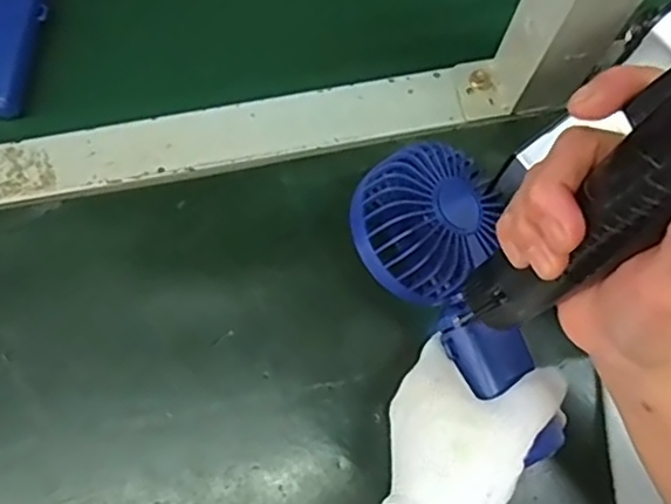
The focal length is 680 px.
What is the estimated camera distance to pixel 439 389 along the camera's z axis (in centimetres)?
34.8

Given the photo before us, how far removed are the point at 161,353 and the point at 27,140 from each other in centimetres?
16.2

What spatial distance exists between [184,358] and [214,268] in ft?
0.187

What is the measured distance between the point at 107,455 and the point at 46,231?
141 mm

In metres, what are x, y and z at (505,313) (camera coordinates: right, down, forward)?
(0.075, 0.028, 0.303)

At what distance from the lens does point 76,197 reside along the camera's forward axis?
1.395 feet

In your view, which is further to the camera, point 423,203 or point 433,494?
point 423,203

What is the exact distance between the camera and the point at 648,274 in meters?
0.235

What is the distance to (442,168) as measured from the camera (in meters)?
0.377

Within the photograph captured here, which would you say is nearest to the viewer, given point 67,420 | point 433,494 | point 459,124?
point 433,494

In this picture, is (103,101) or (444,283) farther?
(103,101)

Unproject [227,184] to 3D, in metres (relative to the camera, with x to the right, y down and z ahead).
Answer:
(-0.068, -0.041, 0.433)

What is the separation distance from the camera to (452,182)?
377 mm

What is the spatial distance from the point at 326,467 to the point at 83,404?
147mm

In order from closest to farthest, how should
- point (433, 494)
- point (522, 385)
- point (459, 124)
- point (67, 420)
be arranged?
point (433, 494)
point (522, 385)
point (67, 420)
point (459, 124)

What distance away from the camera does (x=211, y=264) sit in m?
0.420

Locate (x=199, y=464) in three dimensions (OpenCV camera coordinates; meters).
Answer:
(-0.079, 0.125, 0.393)

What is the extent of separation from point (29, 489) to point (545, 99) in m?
0.396

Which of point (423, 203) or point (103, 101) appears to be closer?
point (423, 203)

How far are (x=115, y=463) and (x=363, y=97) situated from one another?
0.271 m

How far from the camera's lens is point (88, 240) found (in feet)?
1.374

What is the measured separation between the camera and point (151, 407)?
1.308ft

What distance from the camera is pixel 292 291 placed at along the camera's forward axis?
418mm
